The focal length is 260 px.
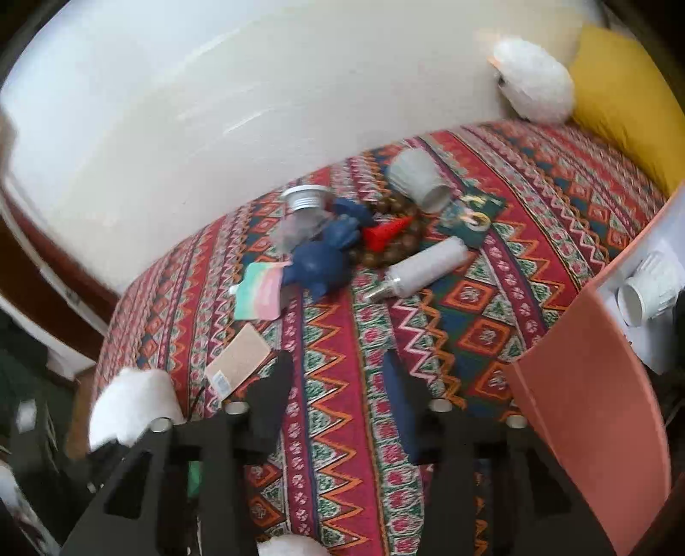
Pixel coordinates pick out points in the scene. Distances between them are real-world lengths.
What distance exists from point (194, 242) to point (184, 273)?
0.082 metres

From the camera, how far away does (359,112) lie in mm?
391

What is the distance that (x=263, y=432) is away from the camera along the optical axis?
6.8cm

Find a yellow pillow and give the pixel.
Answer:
[620,107]

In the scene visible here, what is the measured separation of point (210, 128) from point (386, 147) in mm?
321

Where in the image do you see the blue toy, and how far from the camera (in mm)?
[321,261], 243 mm

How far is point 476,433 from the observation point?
0.204 feet

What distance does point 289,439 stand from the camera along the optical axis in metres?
0.198

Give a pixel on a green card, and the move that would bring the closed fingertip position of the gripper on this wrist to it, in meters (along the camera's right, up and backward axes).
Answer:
(471, 213), offset (0.144, 0.120, -0.121)

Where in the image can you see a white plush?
[534, 86]

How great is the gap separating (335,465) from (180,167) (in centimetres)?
55.4

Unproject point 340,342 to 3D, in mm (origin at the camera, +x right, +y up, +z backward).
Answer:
(3, -46, -234)

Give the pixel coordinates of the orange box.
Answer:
[590, 385]

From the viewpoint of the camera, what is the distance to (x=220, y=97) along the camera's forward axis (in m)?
0.333

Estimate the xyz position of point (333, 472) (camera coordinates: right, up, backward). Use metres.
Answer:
(-0.003, -0.142, -0.172)

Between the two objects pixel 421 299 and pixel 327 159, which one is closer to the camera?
pixel 421 299

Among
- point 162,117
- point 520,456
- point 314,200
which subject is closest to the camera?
point 520,456

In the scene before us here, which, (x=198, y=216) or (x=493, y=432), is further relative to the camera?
(x=198, y=216)

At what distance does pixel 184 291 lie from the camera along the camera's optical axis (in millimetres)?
382

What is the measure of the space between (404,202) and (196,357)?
0.311m

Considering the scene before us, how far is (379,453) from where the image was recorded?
0.554 ft

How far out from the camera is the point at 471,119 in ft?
1.293

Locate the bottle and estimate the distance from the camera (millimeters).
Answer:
(423, 269), 219 millimeters
